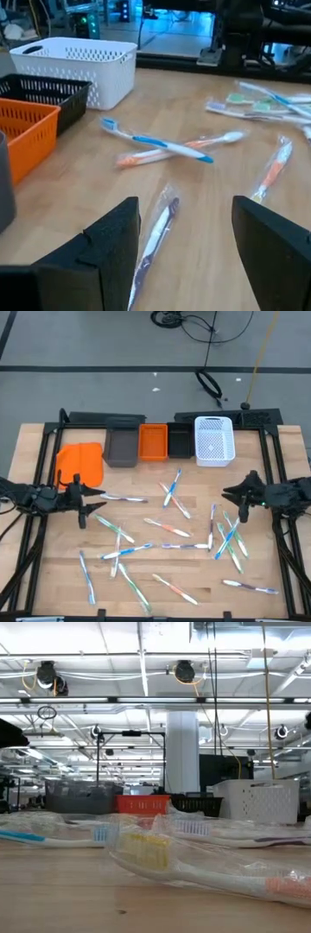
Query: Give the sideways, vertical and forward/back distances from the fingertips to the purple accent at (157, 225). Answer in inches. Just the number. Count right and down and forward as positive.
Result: [-0.4, +3.8, +5.1]
